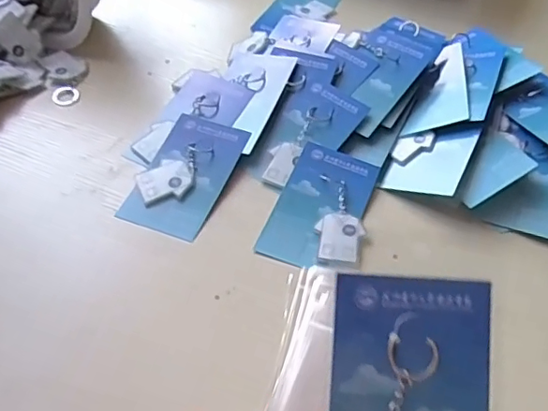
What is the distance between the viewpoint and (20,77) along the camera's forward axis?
641mm

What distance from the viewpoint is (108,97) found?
0.636 m

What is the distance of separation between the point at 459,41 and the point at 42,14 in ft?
1.659

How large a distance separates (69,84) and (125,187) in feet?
0.600

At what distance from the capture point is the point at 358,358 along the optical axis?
0.879 ft

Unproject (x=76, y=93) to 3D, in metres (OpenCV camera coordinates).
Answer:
(-0.221, -0.127, 0.639)

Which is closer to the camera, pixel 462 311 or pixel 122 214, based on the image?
pixel 462 311

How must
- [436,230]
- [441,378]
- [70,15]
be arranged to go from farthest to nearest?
[70,15] → [436,230] → [441,378]

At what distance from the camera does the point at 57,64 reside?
0.664 meters

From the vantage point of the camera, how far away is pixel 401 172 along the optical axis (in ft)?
1.780

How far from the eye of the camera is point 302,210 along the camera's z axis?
511mm

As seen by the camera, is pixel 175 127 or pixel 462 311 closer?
pixel 462 311

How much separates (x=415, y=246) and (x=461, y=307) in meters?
0.224

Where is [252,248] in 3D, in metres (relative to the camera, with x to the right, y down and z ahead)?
(-0.018, 0.039, 0.491)

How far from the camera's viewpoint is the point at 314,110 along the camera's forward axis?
0.574 meters

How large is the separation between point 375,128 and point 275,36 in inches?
7.29

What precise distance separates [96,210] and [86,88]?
187 mm

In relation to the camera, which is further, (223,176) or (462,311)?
(223,176)

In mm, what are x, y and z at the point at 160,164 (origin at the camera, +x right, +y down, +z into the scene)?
(-111, -41, 554)

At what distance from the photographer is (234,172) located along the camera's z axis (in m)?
0.542

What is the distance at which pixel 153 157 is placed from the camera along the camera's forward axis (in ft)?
1.848

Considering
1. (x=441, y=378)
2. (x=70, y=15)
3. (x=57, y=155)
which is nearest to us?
(x=441, y=378)
